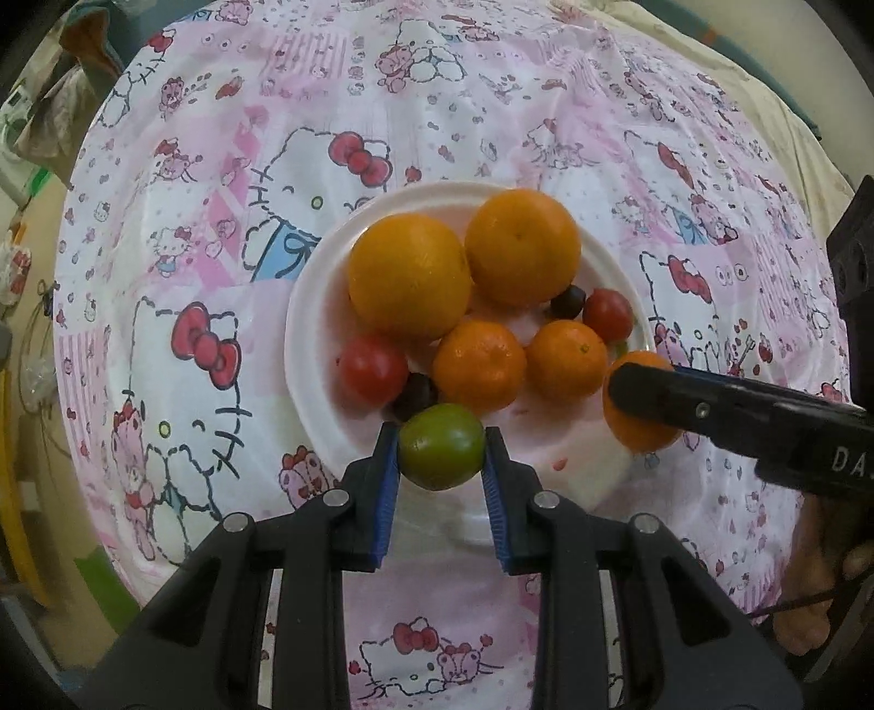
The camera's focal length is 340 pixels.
[request] Which one is closer to the lens, the green fruit seen at (441, 444) or the pink Hello Kitty bedspread seen at (256, 122), in this image?
[reply] The green fruit
[request] Let's figure out how wide the green fruit seen at (441, 444) is.
[reply] About 2.8 cm
[request] distance from the green fruit seen at (441, 444) to the pink Hello Kitty bedspread seen at (256, 122)?
[reply] About 26.0 cm
[request] Looking at this photo, what's the depth of the white bowl seen at (578, 459)?
[reply] About 15.6 cm
